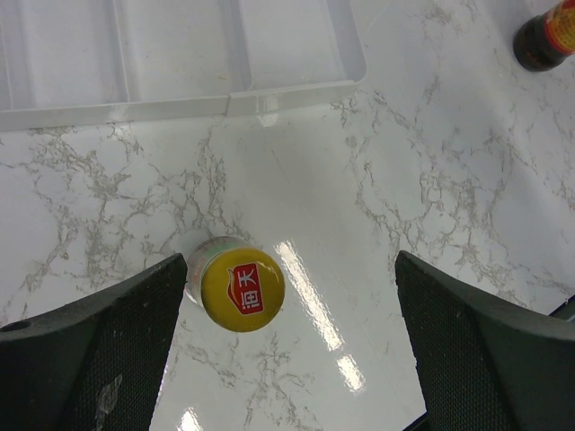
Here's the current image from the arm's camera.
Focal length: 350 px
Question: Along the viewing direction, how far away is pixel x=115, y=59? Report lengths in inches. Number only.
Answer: 12.1

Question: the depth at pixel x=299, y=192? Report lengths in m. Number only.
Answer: 0.344

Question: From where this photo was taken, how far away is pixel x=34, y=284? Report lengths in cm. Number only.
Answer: 27.9

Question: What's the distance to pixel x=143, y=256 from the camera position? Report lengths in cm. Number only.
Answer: 30.2

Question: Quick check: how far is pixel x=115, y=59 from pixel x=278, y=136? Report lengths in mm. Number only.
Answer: 159

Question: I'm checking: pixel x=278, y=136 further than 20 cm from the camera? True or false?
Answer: True.

